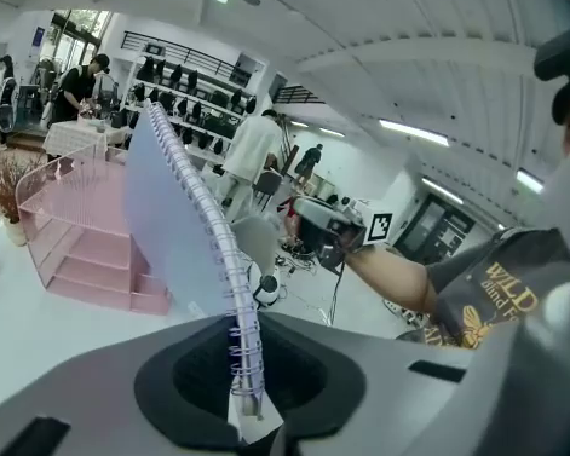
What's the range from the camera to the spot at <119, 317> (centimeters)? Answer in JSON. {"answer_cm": 28}
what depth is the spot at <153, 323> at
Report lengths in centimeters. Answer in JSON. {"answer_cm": 32}
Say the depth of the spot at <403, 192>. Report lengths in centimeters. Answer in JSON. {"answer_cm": 499}
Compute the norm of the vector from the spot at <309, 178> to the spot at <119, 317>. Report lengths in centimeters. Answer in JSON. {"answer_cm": 592}
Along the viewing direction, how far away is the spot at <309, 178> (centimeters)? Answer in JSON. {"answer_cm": 580}
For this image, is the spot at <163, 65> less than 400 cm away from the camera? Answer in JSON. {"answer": true}
